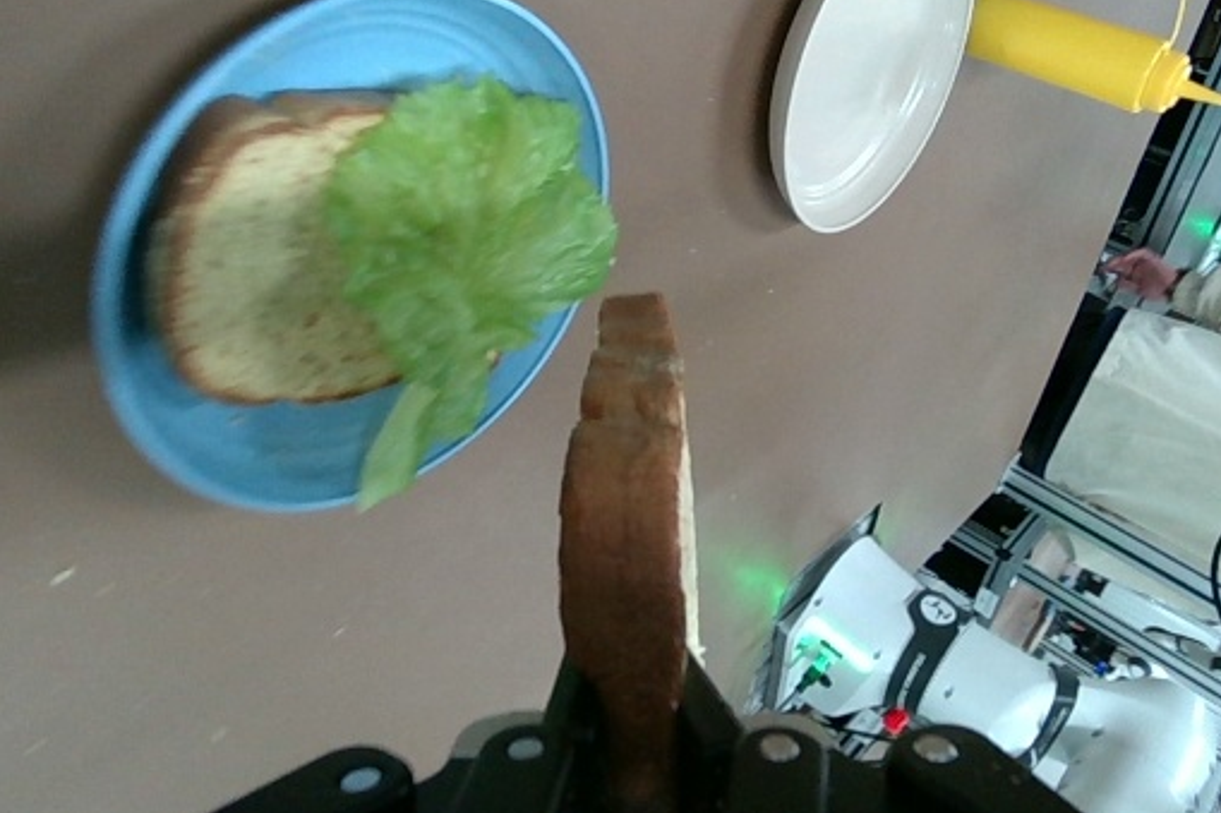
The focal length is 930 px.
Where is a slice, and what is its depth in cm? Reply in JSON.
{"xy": [245, 269], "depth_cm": 29.5}
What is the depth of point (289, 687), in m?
0.426
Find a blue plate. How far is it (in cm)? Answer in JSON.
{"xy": [385, 34], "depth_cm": 31.4}
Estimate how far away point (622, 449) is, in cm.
12.5
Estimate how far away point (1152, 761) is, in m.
0.866
